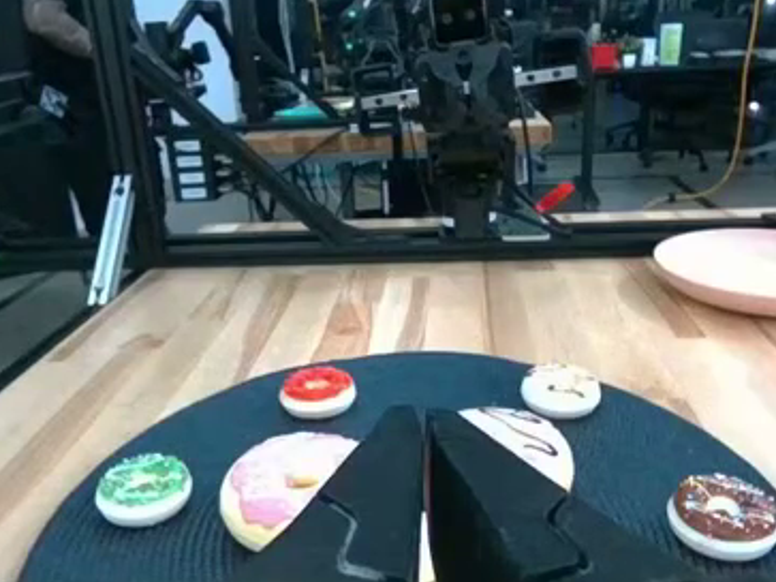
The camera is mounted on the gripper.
I need to line up with the brown donut @ (727, 510). How far sideways? Measure in inches.
right 6.3 inches
What advance is still needed to bring the fingertips level with the small red donut @ (315, 384)? Measure in inches.
approximately 12.8 inches
in my own camera frame should I move up or down so I'm pointing straight at the brown donut @ (727, 510)
down
Is the small red donut @ (315, 384) rightward of where the gripper currently is?
no
Along the gripper's forward direction, how far do the fingertips have left to the brown donut @ (727, 510)? Measure in inches.
approximately 7.0 inches
